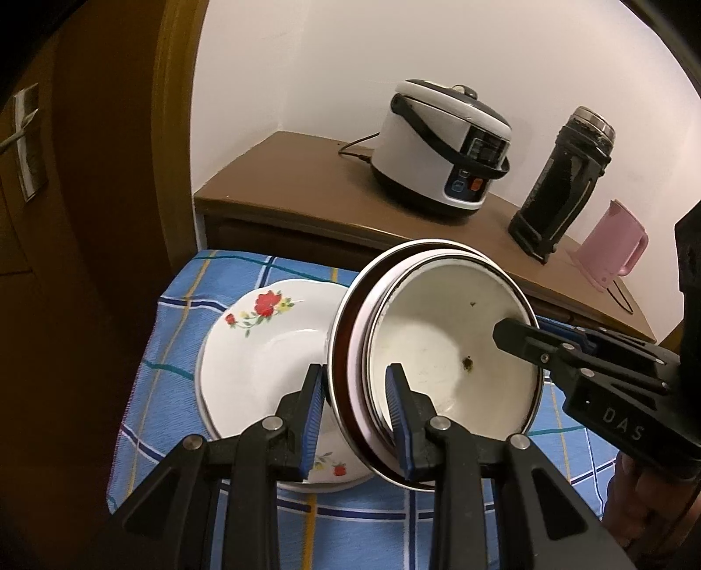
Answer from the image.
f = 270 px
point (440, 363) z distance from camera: 15.9 cm
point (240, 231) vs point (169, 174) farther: Point (240, 231)
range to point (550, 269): 44.0 cm
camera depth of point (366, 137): 57.7 cm
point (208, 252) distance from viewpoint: 31.5 cm
